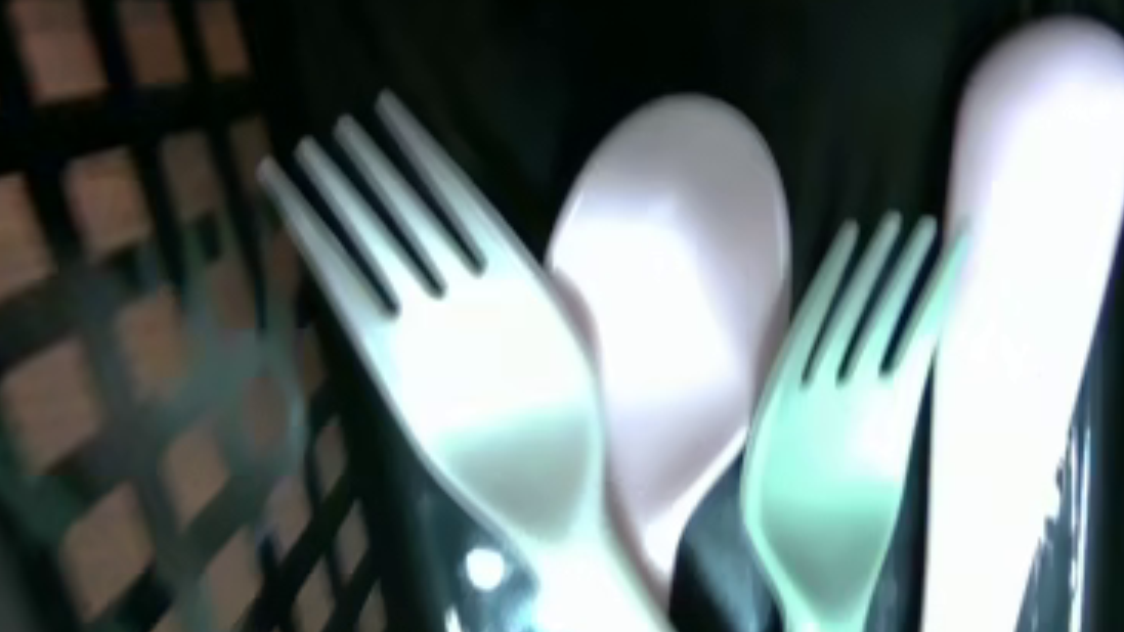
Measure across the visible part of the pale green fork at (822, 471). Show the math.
Real size: about 2.2 cm
Endpoints: (748, 454), (900, 490)
Size in the image = sqrt((900 - 748)^2 + (490 - 454)^2) = 156 px
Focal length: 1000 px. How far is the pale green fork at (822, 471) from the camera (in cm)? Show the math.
Distance = focal length * real size / size in the image = 1000 * 2.2 / 156 = 14.1 cm
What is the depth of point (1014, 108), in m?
0.116
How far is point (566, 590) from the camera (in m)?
0.140
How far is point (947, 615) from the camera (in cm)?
14.4
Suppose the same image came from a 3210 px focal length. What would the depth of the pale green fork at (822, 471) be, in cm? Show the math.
Distance = focal length * real size / size in the image = 3210 * 2.2 / 156 = 45.3 cm
